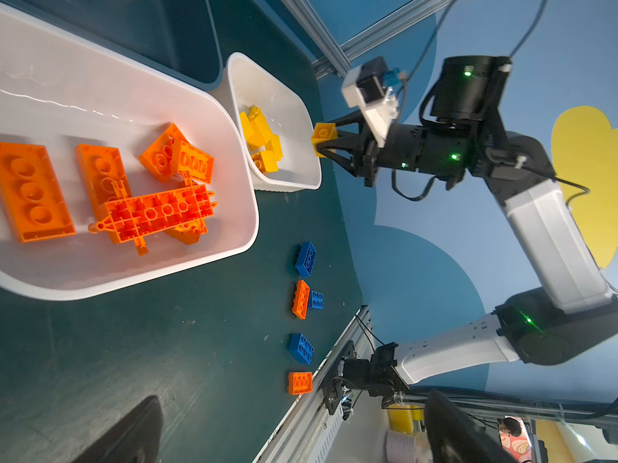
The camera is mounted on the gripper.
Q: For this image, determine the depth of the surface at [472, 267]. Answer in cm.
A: about 74.9 centimetres
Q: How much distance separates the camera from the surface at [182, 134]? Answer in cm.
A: about 30.0 centimetres
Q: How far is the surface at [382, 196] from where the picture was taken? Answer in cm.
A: about 81.2 centimetres
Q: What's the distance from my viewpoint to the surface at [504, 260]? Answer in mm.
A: about 718 millimetres
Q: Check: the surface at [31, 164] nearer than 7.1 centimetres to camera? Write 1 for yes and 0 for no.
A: 0
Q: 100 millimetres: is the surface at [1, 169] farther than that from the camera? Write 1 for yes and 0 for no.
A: 1
